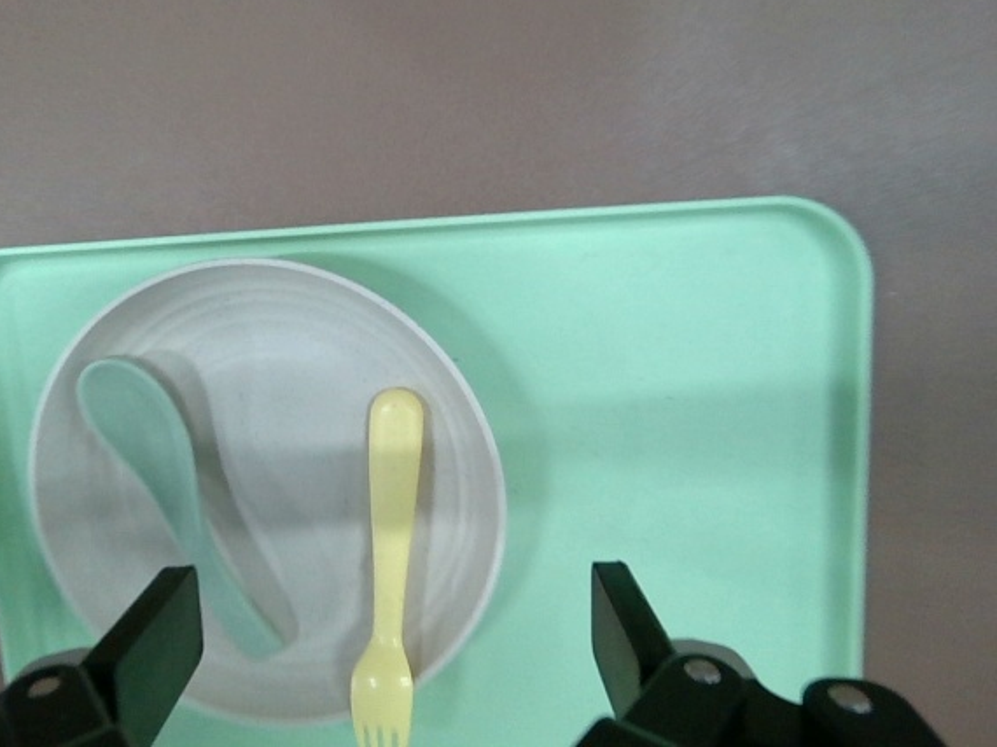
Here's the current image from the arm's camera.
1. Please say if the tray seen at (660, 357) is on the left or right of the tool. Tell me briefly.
From what I can see, right.
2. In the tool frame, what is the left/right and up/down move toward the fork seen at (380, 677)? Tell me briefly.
It's 14 mm to the left and 97 mm down.
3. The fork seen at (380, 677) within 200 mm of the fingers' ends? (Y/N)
Y
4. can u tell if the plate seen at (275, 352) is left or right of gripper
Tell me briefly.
Looks like left.
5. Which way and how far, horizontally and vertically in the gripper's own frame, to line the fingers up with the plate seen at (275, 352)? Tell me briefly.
You'd move 58 mm to the left and 36 mm up.
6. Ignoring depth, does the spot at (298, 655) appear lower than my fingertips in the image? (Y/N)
Y.
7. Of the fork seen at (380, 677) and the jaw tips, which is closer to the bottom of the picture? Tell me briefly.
The fork seen at (380, 677) is nearer the bottom of the picture than the jaw tips.
